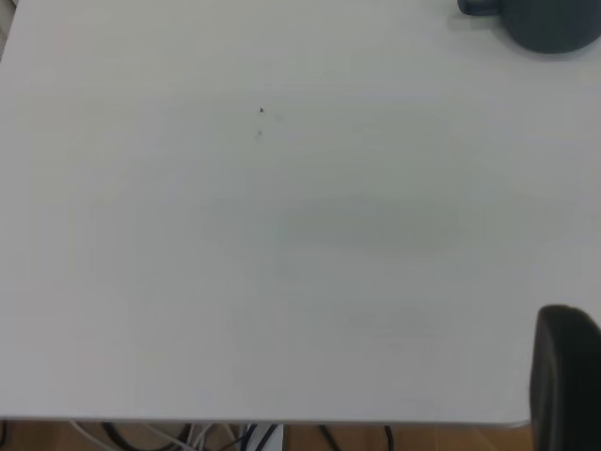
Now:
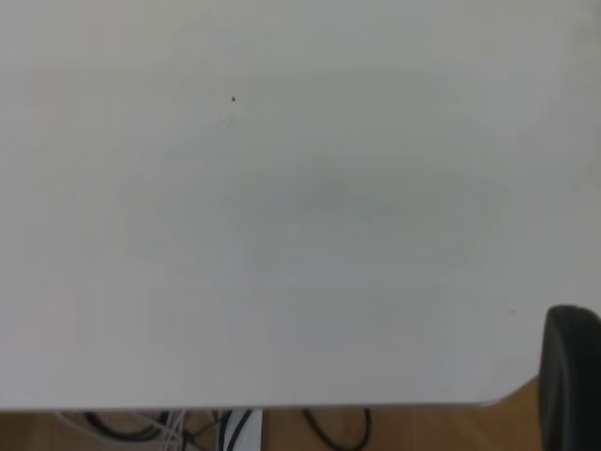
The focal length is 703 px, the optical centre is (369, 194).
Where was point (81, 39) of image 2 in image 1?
[114, 52]
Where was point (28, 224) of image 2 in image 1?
[56, 233]
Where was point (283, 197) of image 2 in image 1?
[310, 211]
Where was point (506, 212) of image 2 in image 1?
[536, 231]
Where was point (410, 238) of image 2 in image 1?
[437, 256]
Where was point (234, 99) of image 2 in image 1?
[263, 112]
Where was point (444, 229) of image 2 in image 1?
[473, 247]
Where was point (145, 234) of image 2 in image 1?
[171, 245]
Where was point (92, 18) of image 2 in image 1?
[126, 32]
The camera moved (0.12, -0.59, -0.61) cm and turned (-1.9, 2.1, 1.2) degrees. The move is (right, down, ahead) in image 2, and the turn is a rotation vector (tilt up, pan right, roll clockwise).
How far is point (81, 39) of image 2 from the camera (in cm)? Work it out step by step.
In image 1: (114, 52)
Lens distortion: small
Corrected for the turn = (114, 52) rotated by (1.9, -2.1, -1.2) degrees = (79, 31)
Parallax in y = 31 - 39 = -8 px, too small to triangulate
Estimated depth: about 58.6 cm
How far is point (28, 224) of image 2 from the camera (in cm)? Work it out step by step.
In image 1: (56, 233)
Lens distortion: small
Corrected for the turn = (56, 233) rotated by (1.9, -2.1, -1.2) degrees = (26, 217)
Parallax in y = 217 - 224 = -7 px, too small to triangulate
Estimated depth: about 52.0 cm
